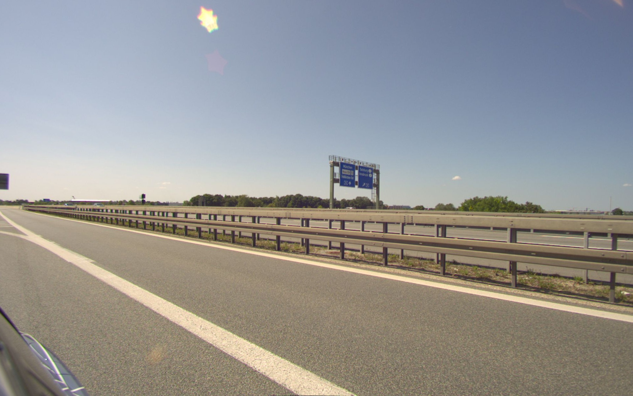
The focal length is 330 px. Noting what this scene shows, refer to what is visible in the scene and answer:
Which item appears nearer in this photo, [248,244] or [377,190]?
[248,244]

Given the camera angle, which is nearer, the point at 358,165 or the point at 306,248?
the point at 306,248

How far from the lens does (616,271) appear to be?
4.75 m

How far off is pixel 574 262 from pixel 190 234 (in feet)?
52.4

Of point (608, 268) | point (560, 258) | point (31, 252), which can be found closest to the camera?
point (608, 268)

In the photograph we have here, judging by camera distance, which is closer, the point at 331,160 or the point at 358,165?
the point at 331,160

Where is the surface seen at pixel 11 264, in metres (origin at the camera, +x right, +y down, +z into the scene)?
(-7.30, 1.60, 8.00)

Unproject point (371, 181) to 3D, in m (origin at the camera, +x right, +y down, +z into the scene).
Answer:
(11.77, -2.97, 65.25)

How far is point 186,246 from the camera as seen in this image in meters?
11.4

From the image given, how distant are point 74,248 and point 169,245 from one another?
2829 millimetres

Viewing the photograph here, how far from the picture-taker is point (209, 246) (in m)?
11.2

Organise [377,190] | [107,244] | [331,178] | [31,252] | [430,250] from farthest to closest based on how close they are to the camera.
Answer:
[377,190]
[331,178]
[107,244]
[31,252]
[430,250]

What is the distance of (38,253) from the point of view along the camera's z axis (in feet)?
31.9

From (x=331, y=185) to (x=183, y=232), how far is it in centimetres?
4087

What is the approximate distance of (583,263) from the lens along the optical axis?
495cm

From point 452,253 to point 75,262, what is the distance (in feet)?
29.2

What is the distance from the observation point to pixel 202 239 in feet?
47.9

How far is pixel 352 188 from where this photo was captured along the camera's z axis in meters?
60.5

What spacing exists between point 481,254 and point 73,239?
1491 centimetres

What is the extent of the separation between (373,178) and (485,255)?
60.7 metres

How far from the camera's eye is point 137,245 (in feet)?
38.1

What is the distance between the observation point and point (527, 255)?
5512 mm

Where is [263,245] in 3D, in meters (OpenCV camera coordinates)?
(-1.79, 1.76, 12.28)
